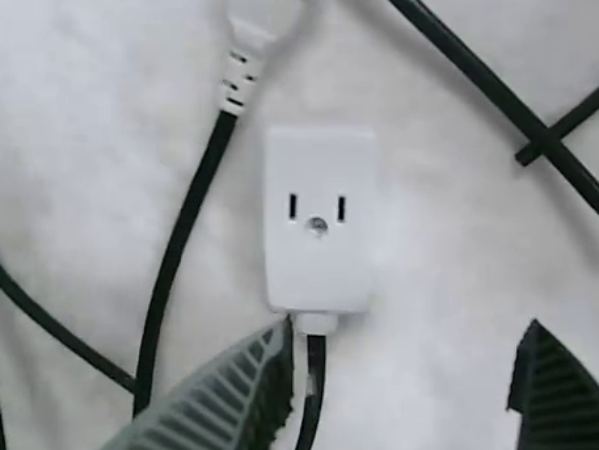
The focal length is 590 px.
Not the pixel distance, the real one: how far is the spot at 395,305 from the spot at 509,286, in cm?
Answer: 3
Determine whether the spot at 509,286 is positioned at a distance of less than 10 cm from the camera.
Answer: no
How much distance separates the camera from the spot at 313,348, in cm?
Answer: 18
